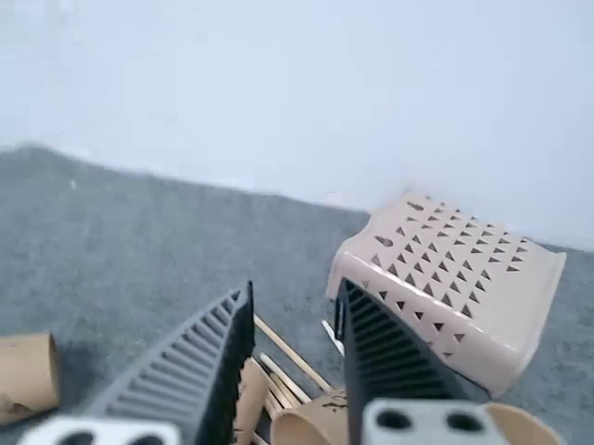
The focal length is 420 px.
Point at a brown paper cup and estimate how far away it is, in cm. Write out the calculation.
Position in the image: (30, 387)
Endpoints: (29, 335), (29, 415)
Apparent span = 415 - 335 = 80 px
Real span ≈ 4.8 cm
Distance from the camera = focal length · real span / apparent span = 420 · 4.8 / 80 = 25.2 cm
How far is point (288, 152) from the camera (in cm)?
50.0
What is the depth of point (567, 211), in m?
0.47
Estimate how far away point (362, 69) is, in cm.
42.2
